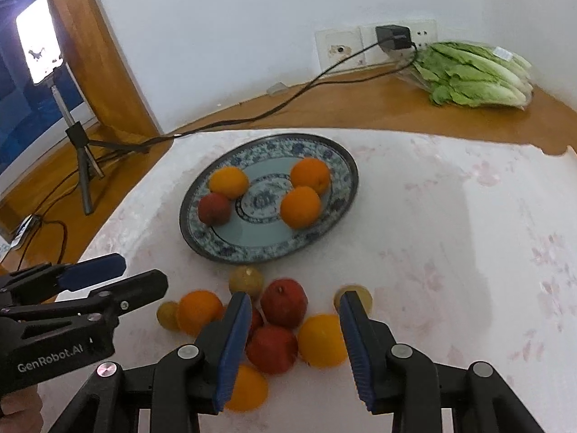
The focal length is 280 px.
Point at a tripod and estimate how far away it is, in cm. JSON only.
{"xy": [78, 138], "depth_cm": 35.0}
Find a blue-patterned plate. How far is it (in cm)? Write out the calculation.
Pixel: (254, 236)
Edges: (184, 237), (353, 160)
Span in the image = √((353 − 184)² + (237 − 160)²) = 186 px
Real span ≈ 17.3 cm
Distance from the camera = focal length × real span ÷ span in the image = 280 × 17.3 ÷ 186 = 26.0 cm
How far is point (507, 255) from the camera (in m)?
0.173
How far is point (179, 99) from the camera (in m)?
0.445
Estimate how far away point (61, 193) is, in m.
0.449
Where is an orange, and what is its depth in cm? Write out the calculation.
Pixel: (300, 210)
Edges: (285, 223), (316, 192)
Span in the image = √((316 − 285)² + (223 − 192)²) = 44 px
Real span ≈ 3.4 cm
Distance from the camera = focal length × real span ÷ span in the image = 280 × 3.4 ÷ 44 = 21.6 cm
